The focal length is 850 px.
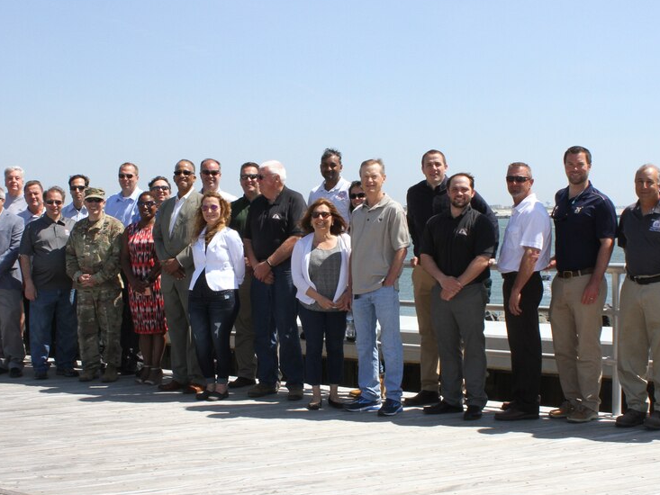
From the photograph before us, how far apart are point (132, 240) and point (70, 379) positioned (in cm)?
151

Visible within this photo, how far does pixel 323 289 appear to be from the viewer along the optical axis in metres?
6.34

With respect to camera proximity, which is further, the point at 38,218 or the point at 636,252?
the point at 38,218

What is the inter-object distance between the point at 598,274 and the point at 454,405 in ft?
4.73

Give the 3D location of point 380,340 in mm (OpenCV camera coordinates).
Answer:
(386, 713, 6521)

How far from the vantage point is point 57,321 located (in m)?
7.96

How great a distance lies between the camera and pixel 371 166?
20.4 feet

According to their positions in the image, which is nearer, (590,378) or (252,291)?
(590,378)

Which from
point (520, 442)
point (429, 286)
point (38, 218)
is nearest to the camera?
point (520, 442)

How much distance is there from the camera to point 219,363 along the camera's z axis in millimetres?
6750

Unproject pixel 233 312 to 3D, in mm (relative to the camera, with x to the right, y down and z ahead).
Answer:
(-775, 525, 6841)

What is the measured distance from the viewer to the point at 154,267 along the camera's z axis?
24.3 feet

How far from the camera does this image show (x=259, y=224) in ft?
22.4

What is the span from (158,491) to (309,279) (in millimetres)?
2406

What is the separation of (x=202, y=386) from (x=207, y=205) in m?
1.51

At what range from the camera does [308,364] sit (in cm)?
644

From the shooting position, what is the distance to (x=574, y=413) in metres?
5.88

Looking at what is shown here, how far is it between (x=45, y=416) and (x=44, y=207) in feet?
8.83

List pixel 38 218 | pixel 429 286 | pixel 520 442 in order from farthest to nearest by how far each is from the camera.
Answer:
pixel 38 218
pixel 429 286
pixel 520 442

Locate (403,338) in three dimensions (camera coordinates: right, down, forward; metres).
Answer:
(0.80, 0.99, 9.24)

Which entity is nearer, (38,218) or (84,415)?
(84,415)

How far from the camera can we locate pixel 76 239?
7.53 m

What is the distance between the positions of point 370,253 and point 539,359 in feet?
4.62
